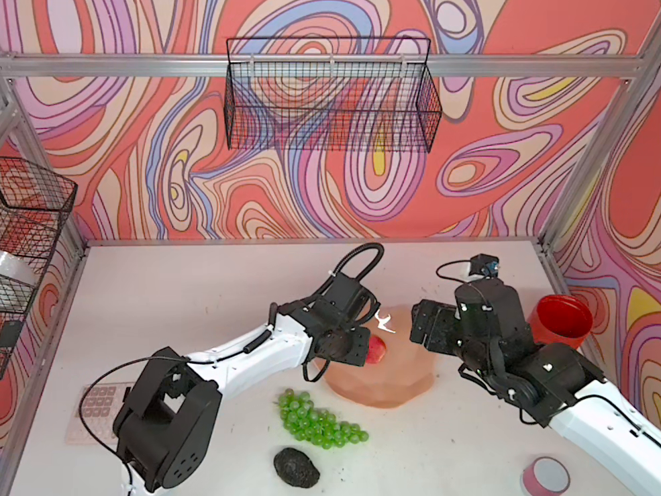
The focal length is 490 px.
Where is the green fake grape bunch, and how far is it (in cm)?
(300, 417), 87.8 cm
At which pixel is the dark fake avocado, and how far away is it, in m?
(291, 464), 0.828 m
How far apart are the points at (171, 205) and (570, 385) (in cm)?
94.4
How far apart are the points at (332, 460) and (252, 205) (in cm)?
62.7
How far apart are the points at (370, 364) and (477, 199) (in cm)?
50.8
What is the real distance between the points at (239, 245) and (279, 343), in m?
0.691
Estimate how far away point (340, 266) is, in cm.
74.9
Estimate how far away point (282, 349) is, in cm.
61.9
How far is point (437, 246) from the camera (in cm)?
125.8
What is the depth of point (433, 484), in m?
0.861
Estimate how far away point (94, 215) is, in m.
1.204
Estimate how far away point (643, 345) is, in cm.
94.8
